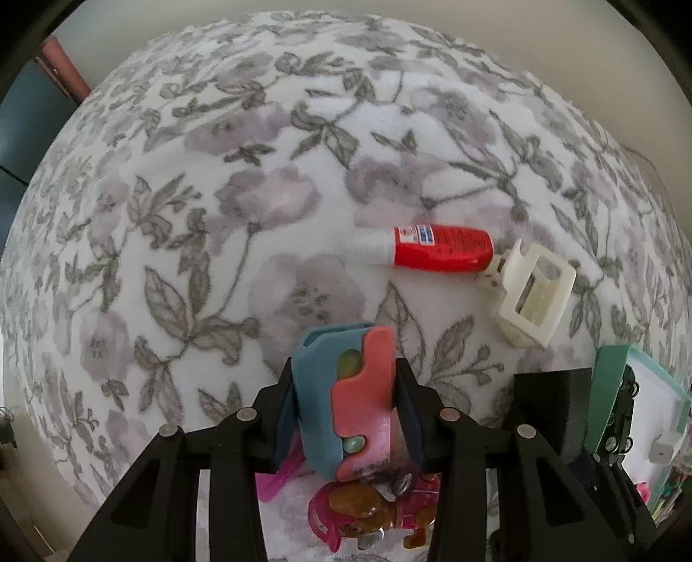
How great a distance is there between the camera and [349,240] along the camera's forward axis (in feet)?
0.444

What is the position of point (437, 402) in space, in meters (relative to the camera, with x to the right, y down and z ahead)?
(0.033, 0.038, 0.086)

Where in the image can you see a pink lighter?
(277, 476)

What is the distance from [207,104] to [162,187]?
95 mm

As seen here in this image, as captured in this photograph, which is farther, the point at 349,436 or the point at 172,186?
the point at 172,186

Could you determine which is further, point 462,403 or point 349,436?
point 462,403

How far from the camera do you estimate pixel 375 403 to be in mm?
100

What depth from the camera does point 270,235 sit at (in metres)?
0.144

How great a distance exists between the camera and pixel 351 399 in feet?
0.315

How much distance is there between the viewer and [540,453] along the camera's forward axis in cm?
5.2

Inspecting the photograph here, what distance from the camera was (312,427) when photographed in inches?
3.82

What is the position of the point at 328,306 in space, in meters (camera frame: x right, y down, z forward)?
(-0.009, 0.005, 0.137)

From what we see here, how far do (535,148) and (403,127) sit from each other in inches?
4.61

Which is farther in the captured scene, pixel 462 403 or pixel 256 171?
pixel 256 171

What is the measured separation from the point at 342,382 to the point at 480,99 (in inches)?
9.64

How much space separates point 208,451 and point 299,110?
19.6 cm

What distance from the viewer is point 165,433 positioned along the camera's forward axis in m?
0.063

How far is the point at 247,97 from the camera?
168mm
